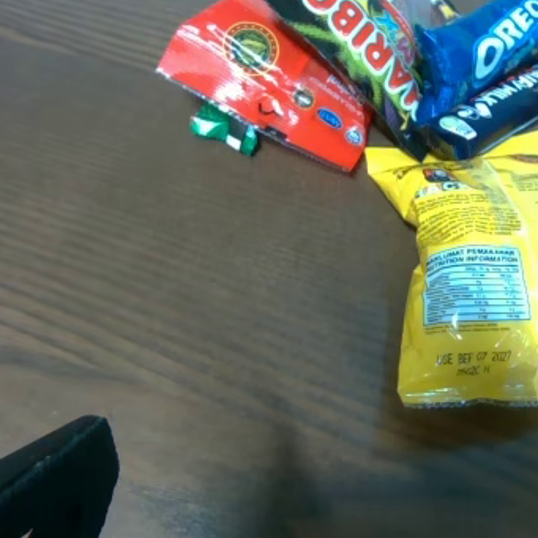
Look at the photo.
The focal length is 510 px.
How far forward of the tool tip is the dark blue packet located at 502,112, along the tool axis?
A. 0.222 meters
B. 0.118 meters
A.
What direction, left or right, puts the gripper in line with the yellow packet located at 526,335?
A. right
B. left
A.
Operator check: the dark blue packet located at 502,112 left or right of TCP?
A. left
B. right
B.
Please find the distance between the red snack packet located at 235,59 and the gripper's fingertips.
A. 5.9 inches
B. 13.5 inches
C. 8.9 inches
C.
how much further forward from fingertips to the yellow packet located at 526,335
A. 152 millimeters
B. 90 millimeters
B.
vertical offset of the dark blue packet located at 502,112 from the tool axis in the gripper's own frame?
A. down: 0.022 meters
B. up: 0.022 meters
B.
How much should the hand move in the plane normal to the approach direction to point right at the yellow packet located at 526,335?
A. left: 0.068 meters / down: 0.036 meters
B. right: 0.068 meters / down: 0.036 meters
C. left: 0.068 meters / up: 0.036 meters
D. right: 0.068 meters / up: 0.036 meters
B.
